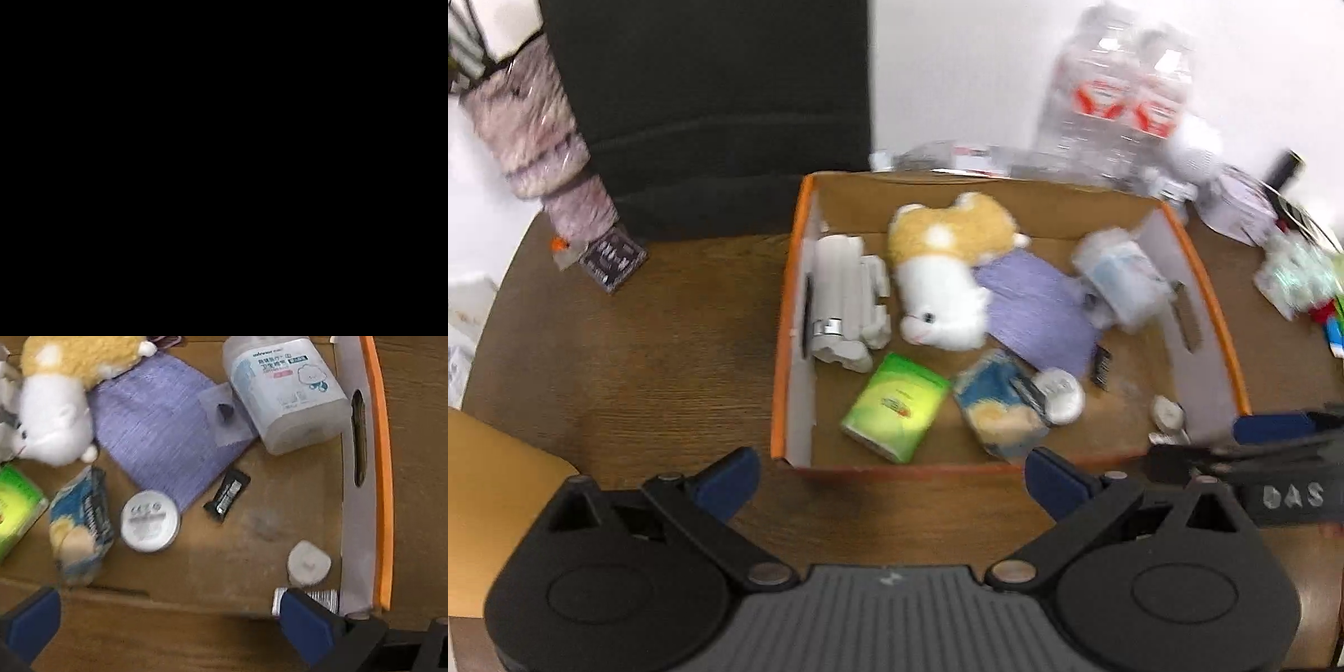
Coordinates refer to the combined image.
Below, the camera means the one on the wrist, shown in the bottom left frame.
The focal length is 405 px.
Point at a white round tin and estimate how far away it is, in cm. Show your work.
Location: (148, 521)
Endpoints: (150, 490), (150, 552)
Span in the image = 552 - 490 = 62 px
Actual span ~ 4.1 cm
Depth = focal length * actual span / span in the image = 405 * 4.1 / 62 = 26.8 cm
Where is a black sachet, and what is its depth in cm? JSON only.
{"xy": [225, 495], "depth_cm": 26.6}
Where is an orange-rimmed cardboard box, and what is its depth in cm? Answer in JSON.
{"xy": [378, 433], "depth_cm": 19.5}
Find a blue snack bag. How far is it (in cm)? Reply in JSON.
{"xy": [81, 524], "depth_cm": 25.4}
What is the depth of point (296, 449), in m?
0.266
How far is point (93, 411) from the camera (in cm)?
30.6
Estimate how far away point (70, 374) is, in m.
0.279
